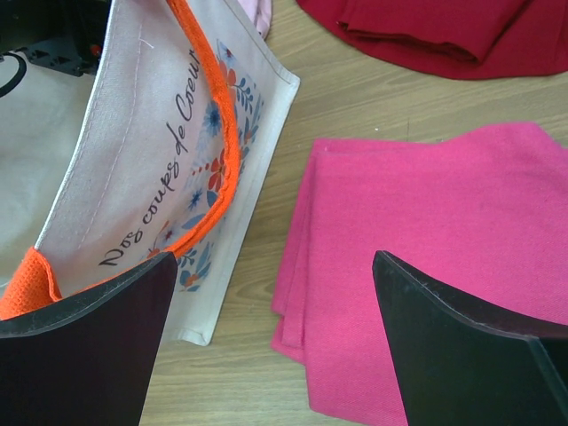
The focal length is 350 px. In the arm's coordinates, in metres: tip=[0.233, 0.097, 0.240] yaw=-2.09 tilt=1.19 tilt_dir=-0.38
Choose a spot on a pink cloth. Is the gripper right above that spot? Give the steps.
Pink cloth: at (470, 208)
Spot straight below the gripper: (350, 291)
Error right in the image ~ 0.112 m
Error up in the image ~ 0.070 m
Image right, in the arm's axes = (cos(yaw), sin(yaw)) = (cos(-2.09), sin(-2.09)) = (-0.496, -0.868)
Image up, in the arm's axes = (-sin(yaw), cos(yaw)) = (0.868, -0.496)
Move = error right * image right + error up * image up = 0.112 * (-0.496, -0.868) + 0.070 * (0.868, -0.496) = (0.005, -0.132) m
Target = tip + move = (0.233, 0.097) + (0.005, -0.132) = (0.238, -0.035) m
Distance to move = sqrt(0.005**2 + (-0.132)**2) = 0.132 m
Lined up (within 0.02 m)? 0.132 >= 0.02, so no
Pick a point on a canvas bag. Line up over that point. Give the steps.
Canvas bag: at (184, 111)
Spot straight below the gripper: (350, 291)
Error right in the image ~ -0.084 m
Error up in the image ~ 0.118 m
Image right, in the arm's axes = (cos(yaw), sin(yaw)) = (cos(-2.09), sin(-2.09)) = (-0.496, -0.868)
Image up, in the arm's axes = (-sin(yaw), cos(yaw)) = (0.868, -0.496)
Move = error right * image right + error up * image up = -0.084 * (-0.496, -0.868) + 0.118 * (0.868, -0.496) = (0.144, 0.014) m
Target = tip + move = (0.233, 0.097) + (0.144, 0.014) = (0.377, 0.111) m
Distance to move = sqrt(0.144**2 + 0.014**2) = 0.145 m
Lined up before moving (within 0.02 m)? 0.145 >= 0.02, so no
